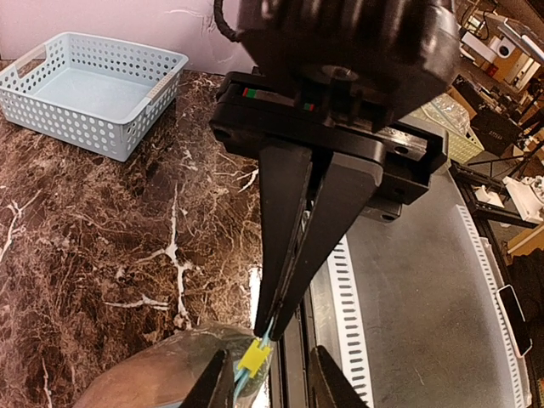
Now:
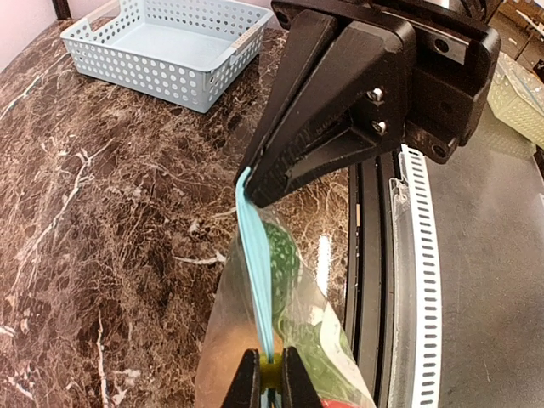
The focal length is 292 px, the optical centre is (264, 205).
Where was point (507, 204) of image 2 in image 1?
[422, 220]
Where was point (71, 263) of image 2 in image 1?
[12, 313]
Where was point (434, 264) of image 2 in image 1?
[351, 286]
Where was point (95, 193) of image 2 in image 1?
[27, 244]
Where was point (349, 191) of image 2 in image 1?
[262, 228]
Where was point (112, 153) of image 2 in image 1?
[41, 204]
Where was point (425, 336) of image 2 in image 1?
[349, 352]
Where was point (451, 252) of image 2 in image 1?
[367, 272]
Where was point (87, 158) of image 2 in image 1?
[18, 210]
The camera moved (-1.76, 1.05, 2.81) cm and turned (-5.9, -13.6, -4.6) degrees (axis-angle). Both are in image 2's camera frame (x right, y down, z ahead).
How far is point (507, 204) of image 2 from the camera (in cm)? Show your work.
Same point in image 1: (422, 220)
Lens distortion: too large to triangulate
Estimated depth ≈ 37.9 cm
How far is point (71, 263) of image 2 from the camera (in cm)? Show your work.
Same point in image 1: (12, 313)
Lens distortion: too large to triangulate
Estimated depth ≈ 26.0 cm
